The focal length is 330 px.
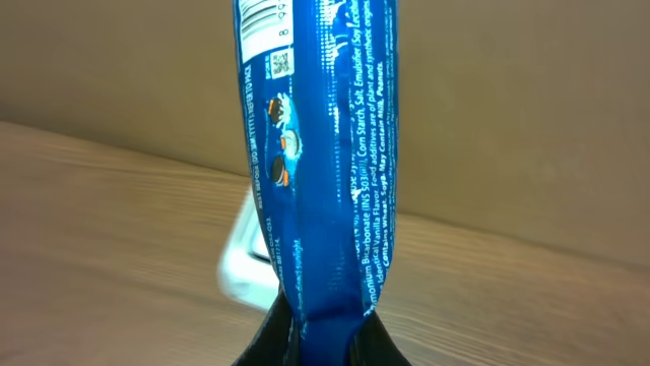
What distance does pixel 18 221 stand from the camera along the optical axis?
39.0 cm

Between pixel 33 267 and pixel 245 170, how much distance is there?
0.835ft

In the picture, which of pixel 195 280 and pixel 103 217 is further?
pixel 103 217

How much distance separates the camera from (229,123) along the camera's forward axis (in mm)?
393

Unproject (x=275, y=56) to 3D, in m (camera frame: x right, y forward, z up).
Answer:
(-0.009, 0.065, 0.025)

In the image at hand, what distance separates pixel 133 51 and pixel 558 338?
54.0cm

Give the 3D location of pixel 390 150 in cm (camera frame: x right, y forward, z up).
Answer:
(1.5, 7.0, 0.6)

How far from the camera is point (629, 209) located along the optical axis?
35.0cm

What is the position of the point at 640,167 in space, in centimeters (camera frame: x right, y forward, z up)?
(30.1, 30.9, 1.4)

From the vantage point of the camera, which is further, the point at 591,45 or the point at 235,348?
the point at 235,348

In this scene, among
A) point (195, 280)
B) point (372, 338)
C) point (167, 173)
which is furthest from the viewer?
point (167, 173)

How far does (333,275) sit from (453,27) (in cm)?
25.7

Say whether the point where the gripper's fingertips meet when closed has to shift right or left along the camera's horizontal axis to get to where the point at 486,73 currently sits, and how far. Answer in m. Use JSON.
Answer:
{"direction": "right", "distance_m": 0.140}

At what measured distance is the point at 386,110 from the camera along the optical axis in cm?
6.8

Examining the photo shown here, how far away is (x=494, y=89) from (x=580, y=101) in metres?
0.070

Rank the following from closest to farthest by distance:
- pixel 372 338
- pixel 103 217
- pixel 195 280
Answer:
pixel 372 338
pixel 195 280
pixel 103 217

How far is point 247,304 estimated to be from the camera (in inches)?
13.60

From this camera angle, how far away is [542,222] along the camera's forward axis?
0.394 metres

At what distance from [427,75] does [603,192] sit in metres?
0.232

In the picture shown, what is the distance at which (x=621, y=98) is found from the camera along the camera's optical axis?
0.878ft

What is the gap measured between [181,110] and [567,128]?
40.8cm

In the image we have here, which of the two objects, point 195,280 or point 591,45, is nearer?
point 591,45

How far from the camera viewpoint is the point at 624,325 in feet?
1.159

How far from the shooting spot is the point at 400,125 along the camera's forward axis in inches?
13.67

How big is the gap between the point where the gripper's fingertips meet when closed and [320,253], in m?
0.034

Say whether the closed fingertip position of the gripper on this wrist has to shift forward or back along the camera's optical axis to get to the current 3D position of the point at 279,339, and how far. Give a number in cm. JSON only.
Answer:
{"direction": "back", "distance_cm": 3.1}

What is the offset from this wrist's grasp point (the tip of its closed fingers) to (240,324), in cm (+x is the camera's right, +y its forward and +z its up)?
(-8.3, 23.7, -11.0)
